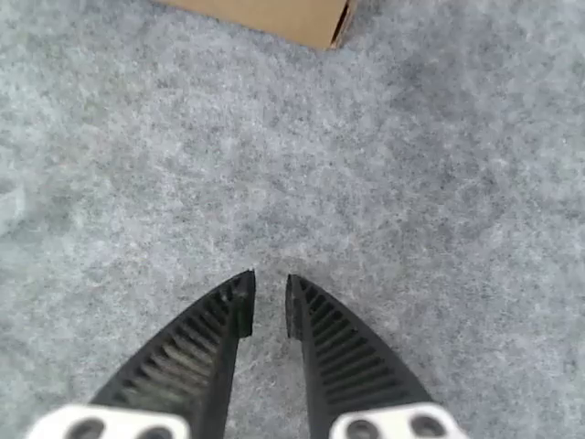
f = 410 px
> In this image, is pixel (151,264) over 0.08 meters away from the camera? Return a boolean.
true
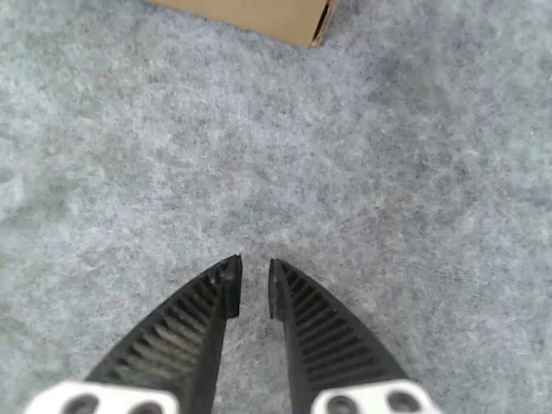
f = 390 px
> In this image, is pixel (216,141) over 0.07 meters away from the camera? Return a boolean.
true
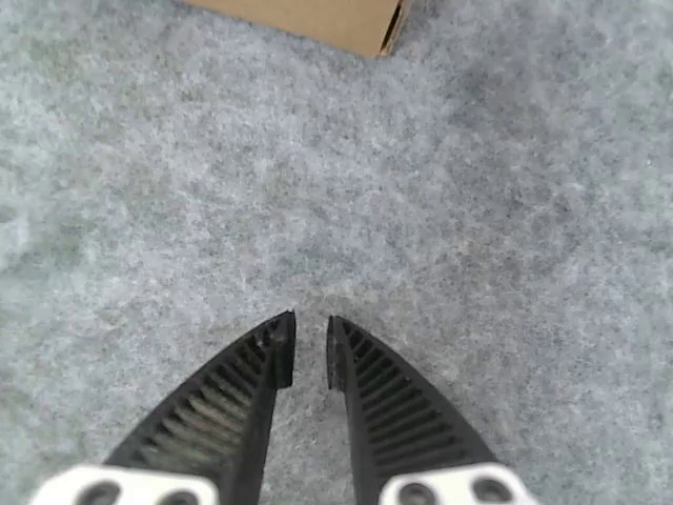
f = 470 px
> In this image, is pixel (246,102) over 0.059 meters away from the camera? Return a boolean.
true
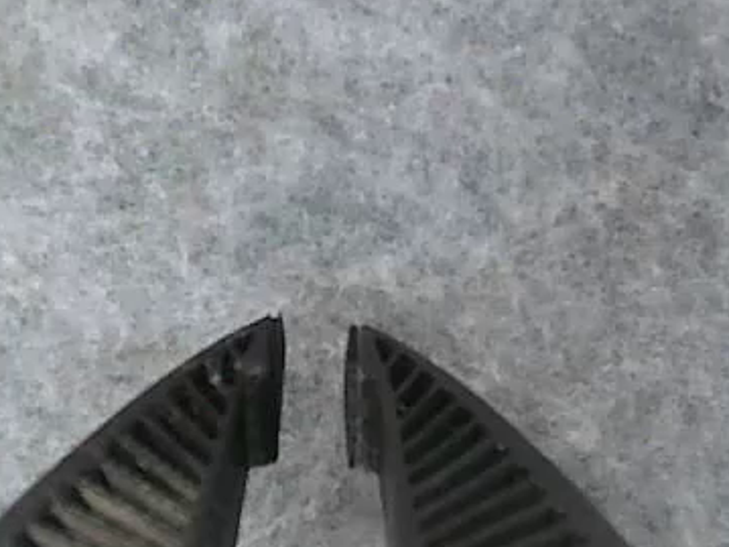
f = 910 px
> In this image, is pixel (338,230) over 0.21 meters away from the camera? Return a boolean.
false
